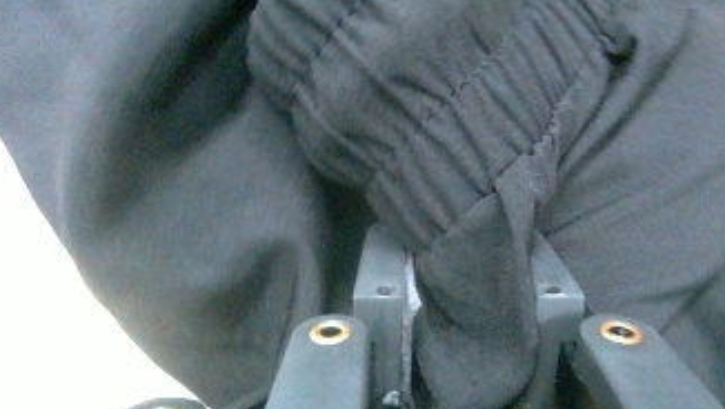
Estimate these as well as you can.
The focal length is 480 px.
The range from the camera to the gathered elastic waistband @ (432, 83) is 8.2 centimeters.
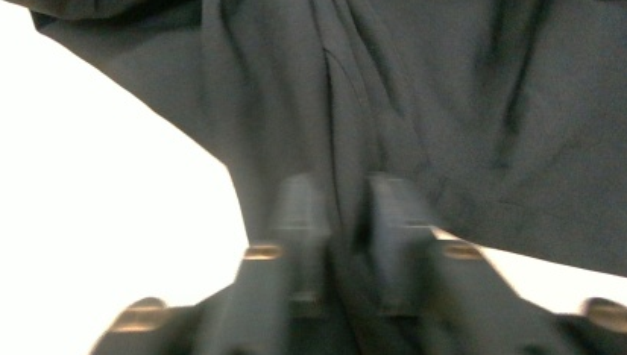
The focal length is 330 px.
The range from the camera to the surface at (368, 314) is 8.7 centimeters.
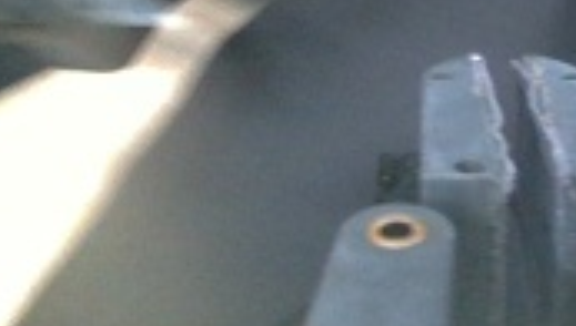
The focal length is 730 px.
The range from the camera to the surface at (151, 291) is 15.6 centimeters.
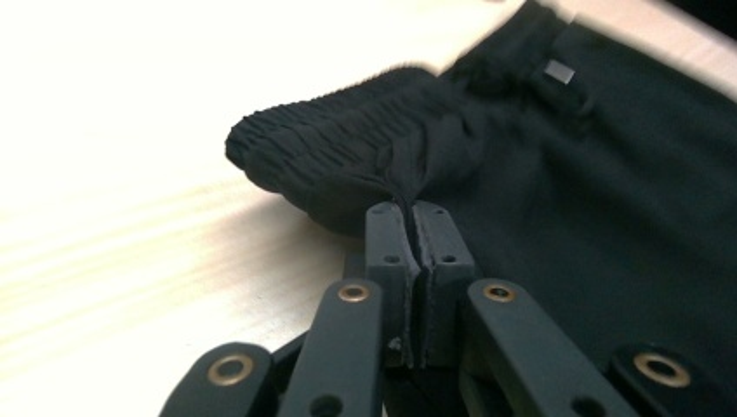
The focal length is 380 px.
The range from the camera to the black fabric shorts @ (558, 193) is 21.0 centimeters.
